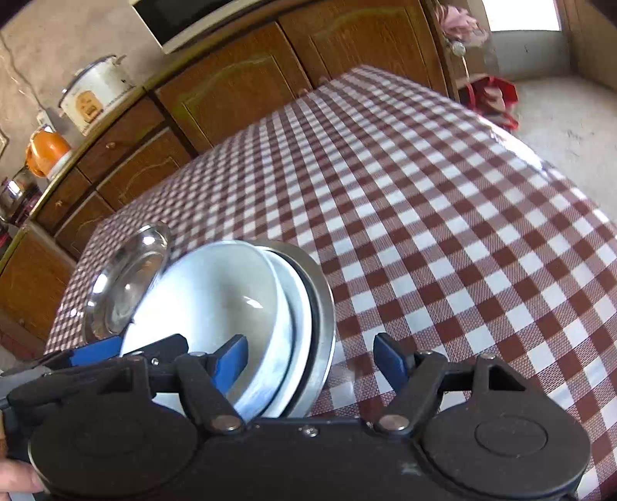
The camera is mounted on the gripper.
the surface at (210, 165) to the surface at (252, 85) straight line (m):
0.292
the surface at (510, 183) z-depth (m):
0.200
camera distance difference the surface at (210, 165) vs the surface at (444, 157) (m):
0.268
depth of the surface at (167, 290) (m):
0.171
